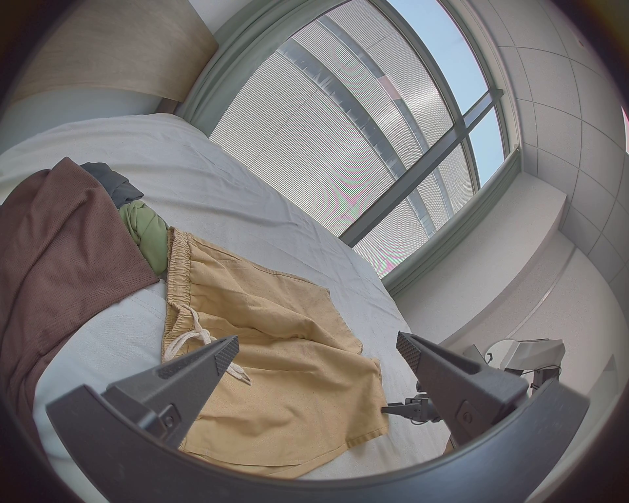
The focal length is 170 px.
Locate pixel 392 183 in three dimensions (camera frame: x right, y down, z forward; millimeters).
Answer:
(686, -602, 1348)

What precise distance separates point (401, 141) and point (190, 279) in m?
1.586

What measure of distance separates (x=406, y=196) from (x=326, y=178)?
70.5 centimetres

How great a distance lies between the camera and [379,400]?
0.257 metres

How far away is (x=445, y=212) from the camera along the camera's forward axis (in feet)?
5.050

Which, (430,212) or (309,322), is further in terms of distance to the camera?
(430,212)

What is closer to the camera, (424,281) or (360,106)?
(360,106)

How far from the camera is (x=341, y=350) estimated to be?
315mm

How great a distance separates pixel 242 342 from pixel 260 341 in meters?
0.032

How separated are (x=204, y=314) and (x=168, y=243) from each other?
0.121 meters

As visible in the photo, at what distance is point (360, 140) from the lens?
1.085m

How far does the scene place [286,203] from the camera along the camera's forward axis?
97.0cm

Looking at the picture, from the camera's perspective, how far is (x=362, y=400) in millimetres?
271

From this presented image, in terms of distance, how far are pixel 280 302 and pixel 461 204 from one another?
87.74 inches

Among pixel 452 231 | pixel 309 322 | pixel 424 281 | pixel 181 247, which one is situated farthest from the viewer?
pixel 424 281

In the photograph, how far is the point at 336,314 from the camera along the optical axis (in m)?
0.489

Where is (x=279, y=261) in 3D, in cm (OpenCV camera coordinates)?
(-9.9, 2.6, 47.7)

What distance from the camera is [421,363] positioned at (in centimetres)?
6.3

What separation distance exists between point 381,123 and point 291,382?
4.992ft

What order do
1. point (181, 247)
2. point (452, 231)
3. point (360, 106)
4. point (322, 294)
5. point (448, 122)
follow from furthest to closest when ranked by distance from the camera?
point (452, 231)
point (448, 122)
point (360, 106)
point (322, 294)
point (181, 247)

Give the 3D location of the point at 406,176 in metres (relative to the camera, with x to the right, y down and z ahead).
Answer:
(0.801, -0.659, 1.287)

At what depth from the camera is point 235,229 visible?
42.0 cm

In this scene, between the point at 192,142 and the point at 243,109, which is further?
the point at 243,109
